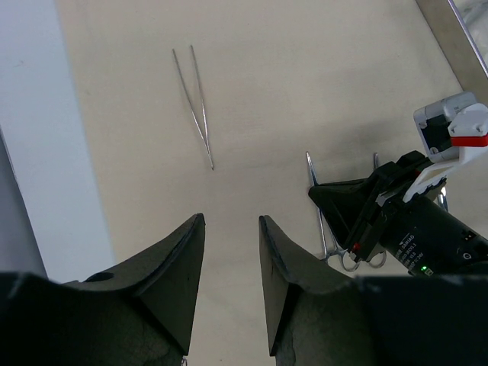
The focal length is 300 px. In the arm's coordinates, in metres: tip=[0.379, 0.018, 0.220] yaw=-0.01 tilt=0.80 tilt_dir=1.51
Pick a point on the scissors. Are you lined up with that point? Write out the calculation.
Scissors: pixel (353, 268)
Where the gripper would land, going straight down: (230, 186)
Gap right in the image ≈ 0.151 m
Gap up in the image ≈ -0.100 m
Image right, in the arm's axes = (cos(yaw), sin(yaw)) = (cos(-0.01), sin(-0.01)) = (1.000, -0.010)
Image up, in the arm's axes = (-sin(yaw), cos(yaw)) = (0.010, 1.000)
Move = gap right × image right + gap up × image up = 0.151 × (1.000, -0.010) + (-0.100) × (0.010, 1.000) = (0.150, -0.102) m
Goal = tip + move = (0.379, 0.018) + (0.150, -0.102) = (0.529, -0.084) m
Distance to move = √(0.150² + (-0.102)²) = 0.181 m
Lined up (within 0.02 m)? 0.181 ≥ 0.02, so no
